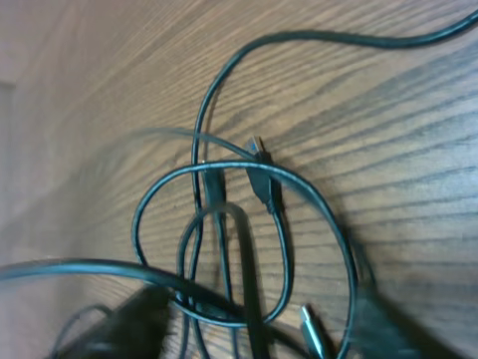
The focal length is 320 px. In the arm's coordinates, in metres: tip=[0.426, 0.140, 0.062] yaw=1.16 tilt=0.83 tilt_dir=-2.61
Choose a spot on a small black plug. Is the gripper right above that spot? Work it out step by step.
Small black plug: at (265, 184)
Spot straight below the gripper: (371, 256)
Gap right in the picture ≈ -0.062 m
Gap up in the picture ≈ 0.032 m
Picture right, in the arm's axes = (cos(yaw), sin(yaw)) = (cos(1.16), sin(1.16)) = (0.399, 0.917)
Picture up, in the arm's axes = (-sin(yaw), cos(yaw)) = (-0.917, 0.399)
Move = gap right × picture right + gap up × picture up = -0.062 × (0.399, 0.917) + 0.032 × (-0.917, 0.399) = (-0.054, -0.044) m
Goal = tip + move = (0.426, 0.140) + (-0.054, -0.044) = (0.372, 0.096) m
Distance to move = √((-0.054)² + (-0.044)²) = 0.070 m
Lined up (within 0.02 m)? 0.070 ≥ 0.02, so no
